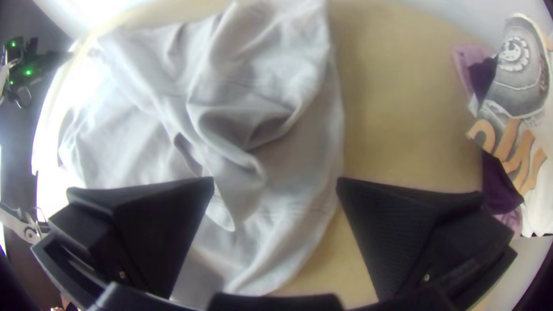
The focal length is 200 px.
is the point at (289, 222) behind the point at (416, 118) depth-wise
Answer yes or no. No
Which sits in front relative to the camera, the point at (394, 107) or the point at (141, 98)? The point at (394, 107)
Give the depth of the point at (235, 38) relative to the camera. 6.9 inches
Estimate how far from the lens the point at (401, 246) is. 2.0 inches
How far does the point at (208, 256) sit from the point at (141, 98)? 8.2 inches
